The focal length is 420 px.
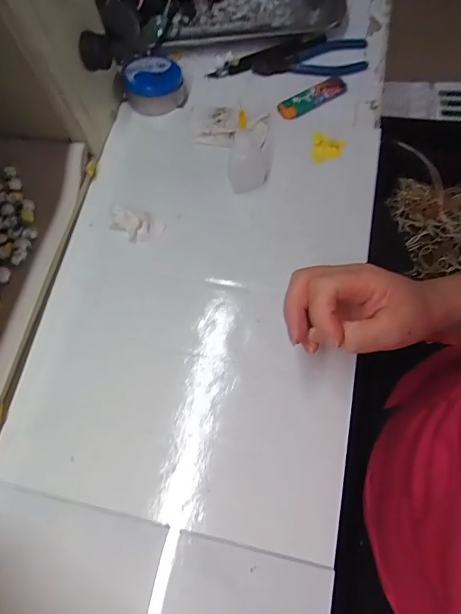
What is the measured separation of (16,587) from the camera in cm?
29.8

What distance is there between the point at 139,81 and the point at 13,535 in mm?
418

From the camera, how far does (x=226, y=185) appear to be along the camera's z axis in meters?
0.407

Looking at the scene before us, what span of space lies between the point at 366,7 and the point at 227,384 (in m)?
0.485

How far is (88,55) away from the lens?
0.369 m

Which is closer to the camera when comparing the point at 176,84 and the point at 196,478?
the point at 196,478

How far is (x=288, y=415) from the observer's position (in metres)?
0.327

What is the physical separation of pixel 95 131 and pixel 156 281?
0.528ft

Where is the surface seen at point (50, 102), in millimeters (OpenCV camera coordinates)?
(-157, -178, 362)

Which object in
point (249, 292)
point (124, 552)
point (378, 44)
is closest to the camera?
point (124, 552)

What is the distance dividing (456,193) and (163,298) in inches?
21.90

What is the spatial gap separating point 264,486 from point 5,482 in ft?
0.659

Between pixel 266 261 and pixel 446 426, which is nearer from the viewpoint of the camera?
pixel 446 426

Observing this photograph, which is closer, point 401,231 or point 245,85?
point 245,85

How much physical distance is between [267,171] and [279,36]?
0.572 feet

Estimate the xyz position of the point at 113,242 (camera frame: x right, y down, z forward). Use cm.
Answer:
(-11.2, -6.2, 39.8)

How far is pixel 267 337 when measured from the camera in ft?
1.163

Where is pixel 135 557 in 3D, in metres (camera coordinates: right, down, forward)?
(-0.069, 0.184, 0.305)

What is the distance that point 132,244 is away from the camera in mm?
397

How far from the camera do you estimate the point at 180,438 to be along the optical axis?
12.93 inches

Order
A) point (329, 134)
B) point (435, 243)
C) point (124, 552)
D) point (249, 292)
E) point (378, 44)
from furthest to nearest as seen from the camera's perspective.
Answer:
point (435, 243) > point (378, 44) > point (329, 134) > point (249, 292) > point (124, 552)

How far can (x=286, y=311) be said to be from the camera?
289 mm

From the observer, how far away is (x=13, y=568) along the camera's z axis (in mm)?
303
